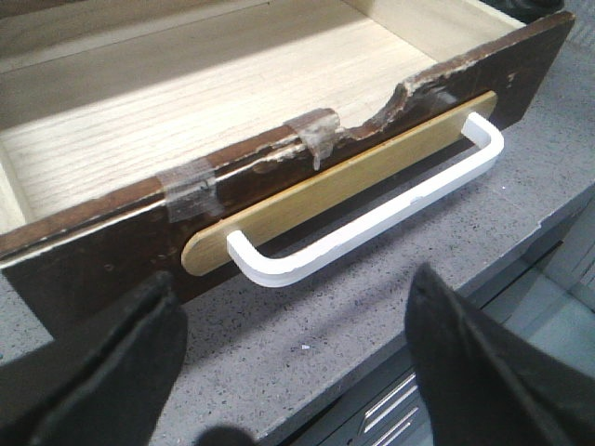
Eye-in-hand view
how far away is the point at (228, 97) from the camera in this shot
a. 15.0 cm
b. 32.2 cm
b. 32.2 cm
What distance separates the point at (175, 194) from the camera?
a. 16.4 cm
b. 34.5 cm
a. 16.4 cm
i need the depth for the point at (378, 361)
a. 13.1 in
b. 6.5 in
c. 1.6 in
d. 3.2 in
a. 13.1 in
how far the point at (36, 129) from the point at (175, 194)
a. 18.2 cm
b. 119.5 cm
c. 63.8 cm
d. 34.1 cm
a. 18.2 cm
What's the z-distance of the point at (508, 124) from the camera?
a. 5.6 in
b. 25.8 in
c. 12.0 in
c. 12.0 in
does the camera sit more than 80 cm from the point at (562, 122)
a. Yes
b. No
b. No
